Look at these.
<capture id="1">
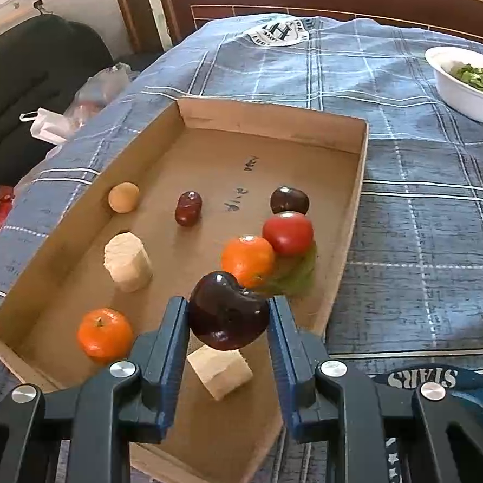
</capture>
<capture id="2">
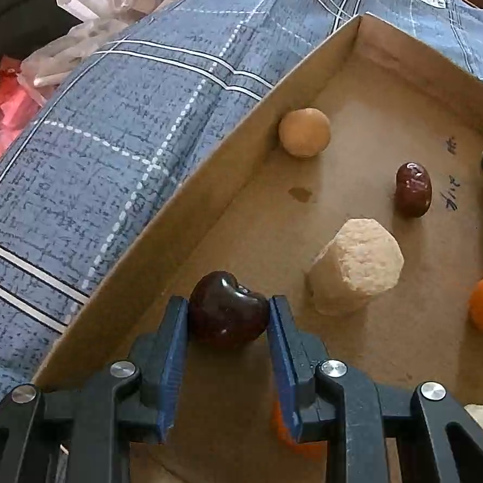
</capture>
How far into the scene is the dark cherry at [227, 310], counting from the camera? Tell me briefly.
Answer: The z-distance from the camera to the dark cherry at [227, 310] is 11.2 centimeters.
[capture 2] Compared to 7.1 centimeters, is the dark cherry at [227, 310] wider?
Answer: no
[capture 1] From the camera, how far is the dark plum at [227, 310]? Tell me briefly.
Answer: The z-distance from the camera to the dark plum at [227, 310] is 11.0 centimeters.
